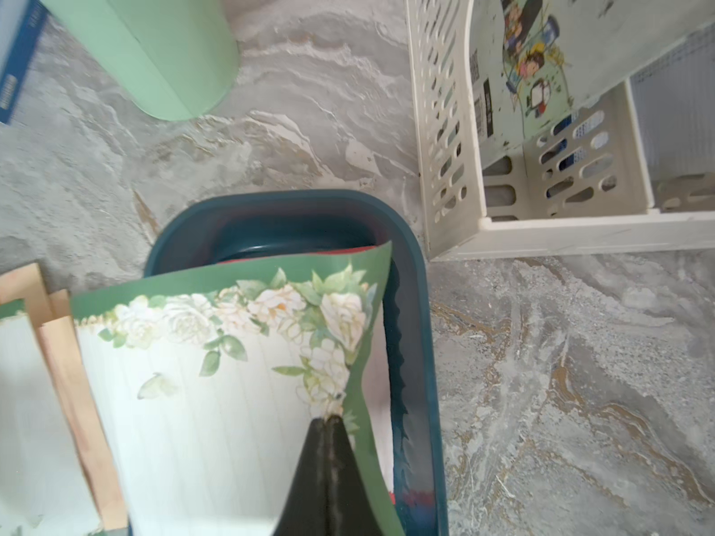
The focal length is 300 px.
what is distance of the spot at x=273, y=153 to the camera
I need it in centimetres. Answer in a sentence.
As far as I can tell, the spot at x=273, y=153 is 25.2 cm from the camera.
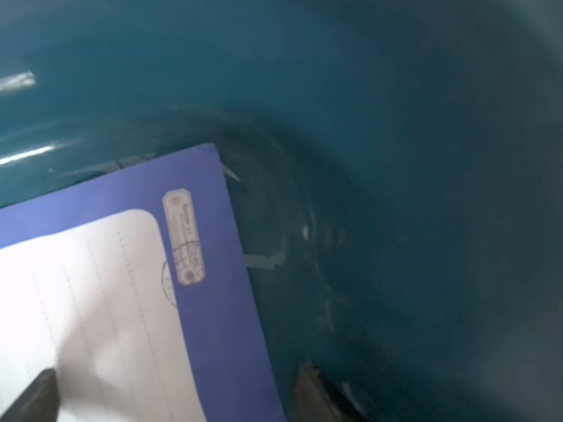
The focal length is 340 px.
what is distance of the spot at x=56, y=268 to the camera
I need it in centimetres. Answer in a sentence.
As far as I can tell, the spot at x=56, y=268 is 7.8 cm from the camera.
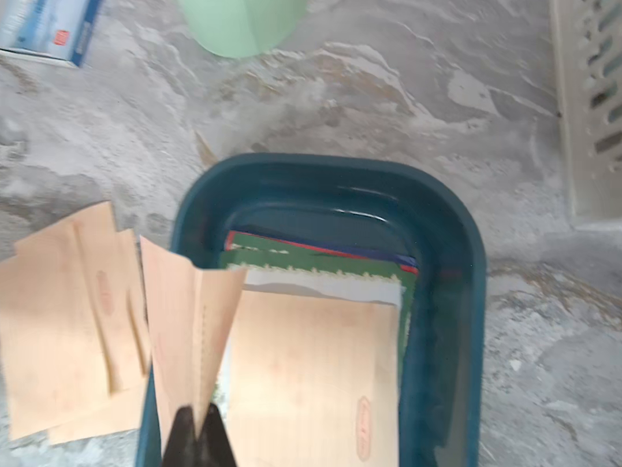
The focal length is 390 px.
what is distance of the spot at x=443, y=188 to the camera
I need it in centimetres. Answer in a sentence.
As far as I can tell, the spot at x=443, y=188 is 22.6 cm from the camera.
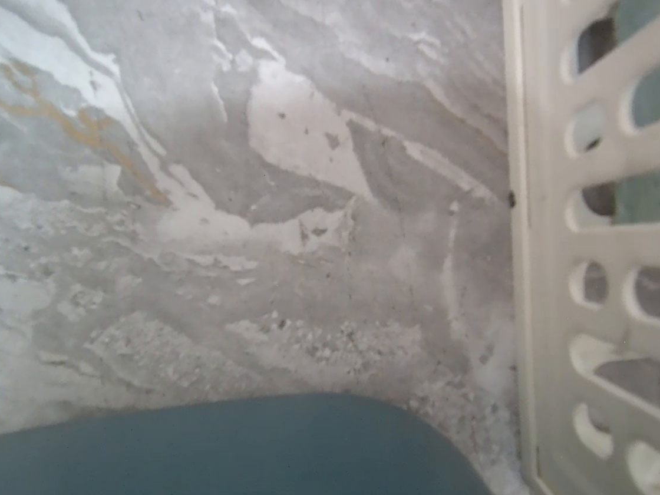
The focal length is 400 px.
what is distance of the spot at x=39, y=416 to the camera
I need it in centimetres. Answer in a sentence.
As far as I can tell, the spot at x=39, y=416 is 10.1 cm from the camera.
